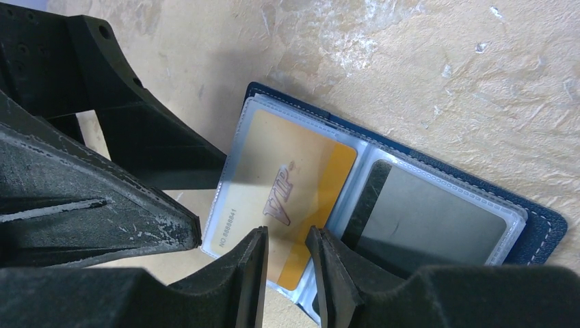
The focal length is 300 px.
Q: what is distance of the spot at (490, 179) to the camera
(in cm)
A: 11
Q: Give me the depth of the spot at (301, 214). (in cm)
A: 14
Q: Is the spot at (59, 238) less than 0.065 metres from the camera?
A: No.
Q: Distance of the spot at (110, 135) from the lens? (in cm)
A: 17
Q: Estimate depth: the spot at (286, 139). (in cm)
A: 14
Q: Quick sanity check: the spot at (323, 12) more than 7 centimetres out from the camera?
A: Yes.
